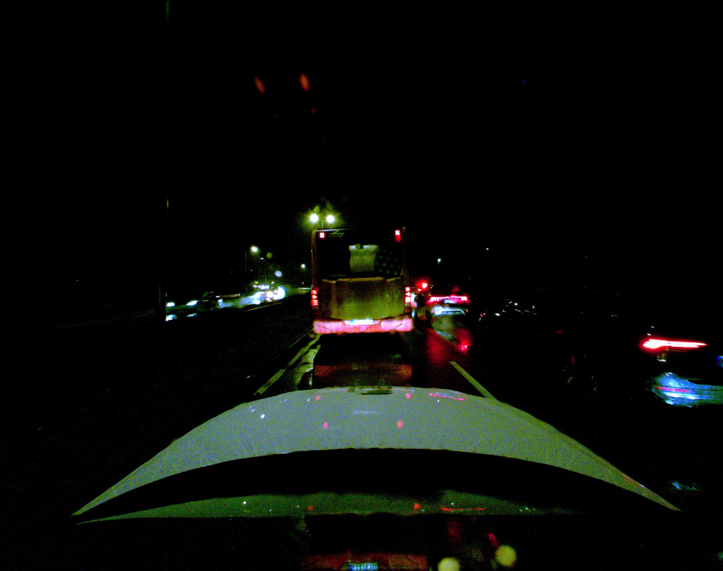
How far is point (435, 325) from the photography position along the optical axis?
9.95m

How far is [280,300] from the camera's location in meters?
13.2

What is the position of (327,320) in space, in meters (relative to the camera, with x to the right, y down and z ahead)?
(-0.95, 0.89, 6.66)

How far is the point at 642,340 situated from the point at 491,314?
332cm

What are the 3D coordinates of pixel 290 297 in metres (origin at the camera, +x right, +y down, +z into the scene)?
(-4.65, 0.81, 16.48)

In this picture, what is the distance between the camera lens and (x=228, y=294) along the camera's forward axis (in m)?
38.8

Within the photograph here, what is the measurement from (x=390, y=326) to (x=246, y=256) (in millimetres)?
54411

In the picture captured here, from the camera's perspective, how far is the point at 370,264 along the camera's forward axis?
21.9ft

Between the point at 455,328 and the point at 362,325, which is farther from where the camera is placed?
the point at 455,328

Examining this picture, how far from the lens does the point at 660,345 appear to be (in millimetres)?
2826

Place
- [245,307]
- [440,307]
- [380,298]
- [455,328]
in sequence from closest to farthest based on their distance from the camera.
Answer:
[380,298]
[245,307]
[455,328]
[440,307]

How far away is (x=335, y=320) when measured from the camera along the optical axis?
6644 millimetres

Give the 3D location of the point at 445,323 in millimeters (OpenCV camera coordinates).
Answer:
(2795, 1391, 9601)

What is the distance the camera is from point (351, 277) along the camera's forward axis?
666cm

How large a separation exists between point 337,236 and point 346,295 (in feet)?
4.73

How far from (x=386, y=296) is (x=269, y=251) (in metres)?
64.6

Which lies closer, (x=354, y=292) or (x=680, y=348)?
(x=680, y=348)

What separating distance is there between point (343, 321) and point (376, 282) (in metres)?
1.26

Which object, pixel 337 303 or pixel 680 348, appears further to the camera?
pixel 337 303

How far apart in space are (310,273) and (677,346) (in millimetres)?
6019

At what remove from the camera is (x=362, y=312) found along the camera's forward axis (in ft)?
21.8

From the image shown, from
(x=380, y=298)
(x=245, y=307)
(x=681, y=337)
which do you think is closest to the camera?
(x=681, y=337)

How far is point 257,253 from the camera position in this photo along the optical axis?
2538 inches
